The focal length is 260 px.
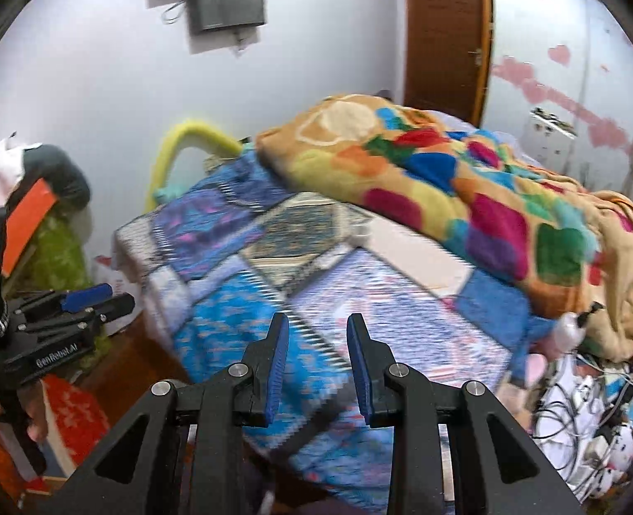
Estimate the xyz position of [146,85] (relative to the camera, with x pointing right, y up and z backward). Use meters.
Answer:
(-0.737, 0.749, -0.736)

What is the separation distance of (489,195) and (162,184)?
127.5 cm

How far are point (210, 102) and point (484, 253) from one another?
1.312 meters

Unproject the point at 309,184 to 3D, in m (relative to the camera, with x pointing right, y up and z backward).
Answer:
(-0.018, 0.182, -0.621)

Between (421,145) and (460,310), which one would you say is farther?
(421,145)

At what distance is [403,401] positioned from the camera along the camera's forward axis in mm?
61

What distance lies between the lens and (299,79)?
1.385 metres

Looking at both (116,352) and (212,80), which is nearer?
(116,352)

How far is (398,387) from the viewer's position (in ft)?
0.221

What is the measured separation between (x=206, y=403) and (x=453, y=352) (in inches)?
13.46

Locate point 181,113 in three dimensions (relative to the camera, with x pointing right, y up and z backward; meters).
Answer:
(-0.639, 0.687, -0.956)

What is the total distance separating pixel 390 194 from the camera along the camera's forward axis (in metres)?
0.518

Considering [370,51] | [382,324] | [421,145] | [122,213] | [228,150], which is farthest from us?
[370,51]

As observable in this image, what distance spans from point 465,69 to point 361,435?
9.316 feet

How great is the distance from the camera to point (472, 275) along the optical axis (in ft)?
1.273

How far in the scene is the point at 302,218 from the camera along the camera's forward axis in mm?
521

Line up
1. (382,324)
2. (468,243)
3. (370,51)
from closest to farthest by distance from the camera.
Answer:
(382,324) < (468,243) < (370,51)

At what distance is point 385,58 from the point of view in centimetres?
191.5

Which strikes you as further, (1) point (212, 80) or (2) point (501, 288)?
(1) point (212, 80)

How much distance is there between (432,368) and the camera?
0.292 m

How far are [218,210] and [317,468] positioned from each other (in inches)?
20.72

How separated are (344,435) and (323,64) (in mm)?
1988

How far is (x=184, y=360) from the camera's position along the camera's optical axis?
1.244 ft
